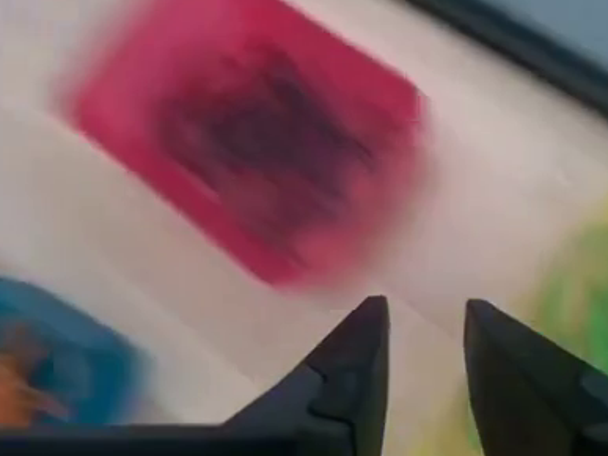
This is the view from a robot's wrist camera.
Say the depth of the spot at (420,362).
about 0.288 m

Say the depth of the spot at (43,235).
about 0.369 m

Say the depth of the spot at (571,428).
about 0.056 m

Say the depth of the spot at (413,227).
about 0.299 m

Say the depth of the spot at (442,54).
about 0.306 m

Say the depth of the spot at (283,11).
about 0.295 m

